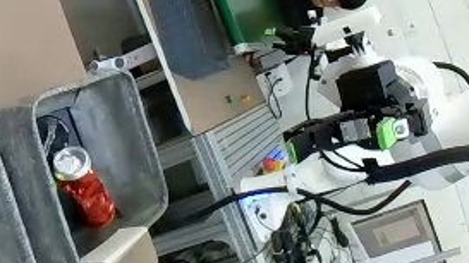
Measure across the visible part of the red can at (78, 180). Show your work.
True size ≈ 12.0 cm
Opposite edges: (62, 149), (103, 225)
Size in pixels = √((103 - 62)² + (225 - 149)²) = 86 px
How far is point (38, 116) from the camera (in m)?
0.848
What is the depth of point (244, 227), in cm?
191.2
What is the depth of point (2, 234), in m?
0.618
